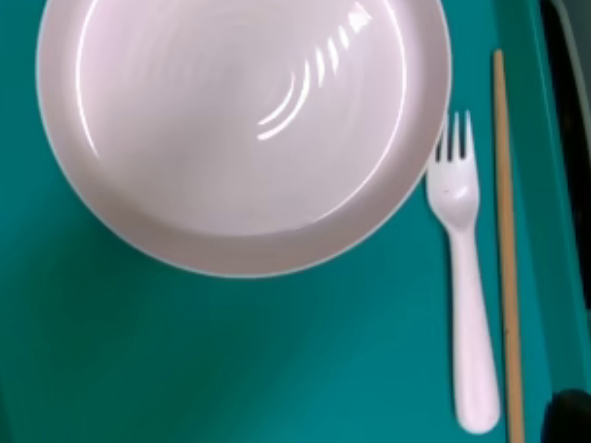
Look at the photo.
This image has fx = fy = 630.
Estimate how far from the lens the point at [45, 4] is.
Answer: 27.0 centimetres
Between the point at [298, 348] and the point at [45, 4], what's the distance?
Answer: 20.1 centimetres
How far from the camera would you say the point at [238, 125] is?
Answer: 29.6 centimetres
